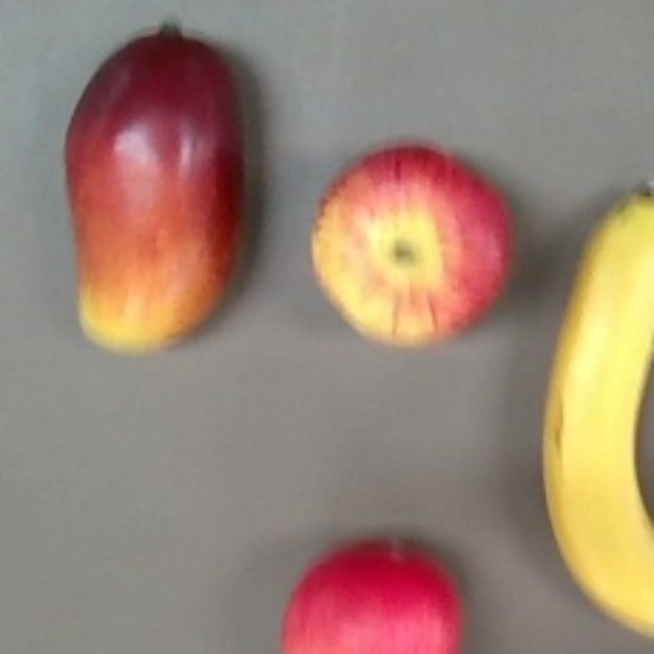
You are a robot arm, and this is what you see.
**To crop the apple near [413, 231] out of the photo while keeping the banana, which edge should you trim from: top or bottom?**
Top.

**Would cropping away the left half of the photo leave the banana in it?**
Yes.

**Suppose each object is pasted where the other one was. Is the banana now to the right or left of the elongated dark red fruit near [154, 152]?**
Left.

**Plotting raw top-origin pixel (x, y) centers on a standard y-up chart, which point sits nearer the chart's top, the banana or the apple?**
The banana.

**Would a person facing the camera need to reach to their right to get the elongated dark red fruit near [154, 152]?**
Yes.

